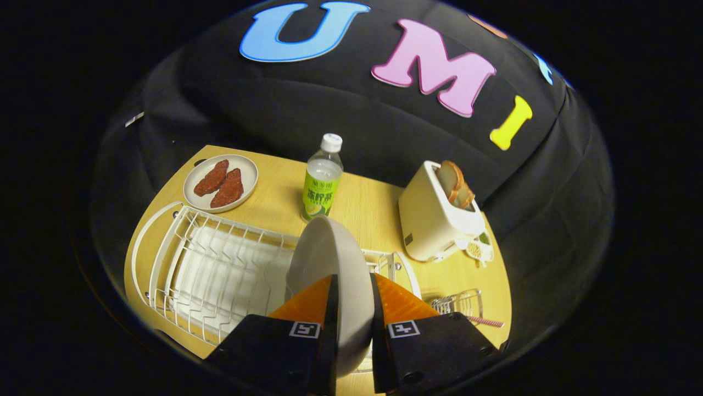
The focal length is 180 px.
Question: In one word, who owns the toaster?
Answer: Unknown

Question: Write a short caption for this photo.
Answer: Gripper holding a white plate over a dish rack

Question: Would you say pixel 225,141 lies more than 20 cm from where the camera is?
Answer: Yep

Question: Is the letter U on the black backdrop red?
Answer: No, it's blue.

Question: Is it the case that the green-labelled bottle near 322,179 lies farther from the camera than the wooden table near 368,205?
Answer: Nope

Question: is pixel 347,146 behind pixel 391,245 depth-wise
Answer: Yep

